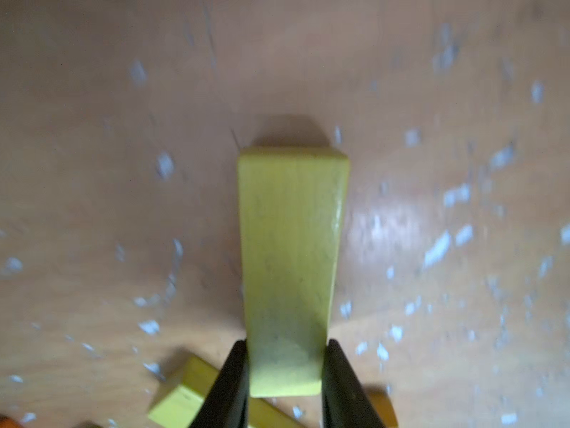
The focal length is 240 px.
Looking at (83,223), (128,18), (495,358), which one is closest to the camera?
(128,18)

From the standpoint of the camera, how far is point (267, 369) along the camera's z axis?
0.087 meters

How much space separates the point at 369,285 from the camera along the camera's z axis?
0.096 m

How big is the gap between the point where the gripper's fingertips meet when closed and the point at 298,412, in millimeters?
60

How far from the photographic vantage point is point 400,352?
11.1 cm

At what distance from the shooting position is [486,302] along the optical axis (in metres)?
0.100

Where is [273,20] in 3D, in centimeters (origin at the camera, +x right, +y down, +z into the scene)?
(-0.3, -4.7, 6.3)

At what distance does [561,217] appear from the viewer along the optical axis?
0.281ft

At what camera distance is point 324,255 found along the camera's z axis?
72mm

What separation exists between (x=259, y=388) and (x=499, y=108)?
0.389 ft

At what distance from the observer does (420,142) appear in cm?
7.5

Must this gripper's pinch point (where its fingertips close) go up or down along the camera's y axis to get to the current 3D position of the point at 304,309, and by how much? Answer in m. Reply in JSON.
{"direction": "up", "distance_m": 0.022}

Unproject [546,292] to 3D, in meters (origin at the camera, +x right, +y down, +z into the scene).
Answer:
(0.106, 0.030, 0.098)

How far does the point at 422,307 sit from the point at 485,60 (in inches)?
3.29

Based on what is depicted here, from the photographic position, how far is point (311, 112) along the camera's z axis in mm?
72

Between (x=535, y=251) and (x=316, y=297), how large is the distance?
3.38 inches

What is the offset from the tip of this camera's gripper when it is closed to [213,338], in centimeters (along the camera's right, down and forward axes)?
(-3.1, 0.1, 1.3)

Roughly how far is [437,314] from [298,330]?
64mm

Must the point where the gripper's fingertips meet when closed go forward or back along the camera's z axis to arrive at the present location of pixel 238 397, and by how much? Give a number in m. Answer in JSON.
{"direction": "back", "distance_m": 0.022}

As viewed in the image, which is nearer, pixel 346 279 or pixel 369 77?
pixel 369 77

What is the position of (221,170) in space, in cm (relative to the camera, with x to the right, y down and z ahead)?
(-2.1, -1.3, 7.8)

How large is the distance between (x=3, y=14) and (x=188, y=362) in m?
0.125

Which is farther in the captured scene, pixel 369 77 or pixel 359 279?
pixel 359 279

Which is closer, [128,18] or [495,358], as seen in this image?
[128,18]

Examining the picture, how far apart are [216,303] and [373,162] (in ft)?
0.261

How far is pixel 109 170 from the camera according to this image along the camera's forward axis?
0.077 meters

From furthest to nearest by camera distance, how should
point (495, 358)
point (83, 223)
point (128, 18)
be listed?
point (495, 358)
point (83, 223)
point (128, 18)
